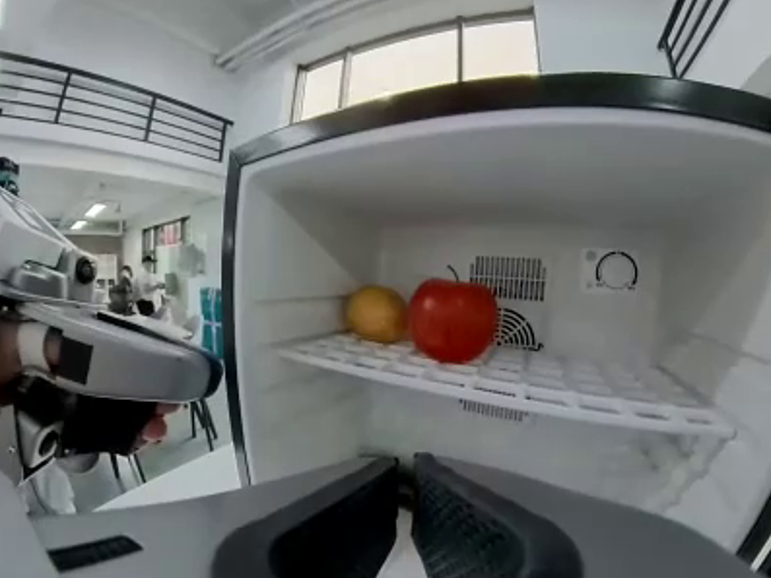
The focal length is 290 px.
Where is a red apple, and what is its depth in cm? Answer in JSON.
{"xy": [451, 315], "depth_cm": 22.7}
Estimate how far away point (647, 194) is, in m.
0.167
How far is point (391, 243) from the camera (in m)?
0.386
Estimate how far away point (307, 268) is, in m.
0.284
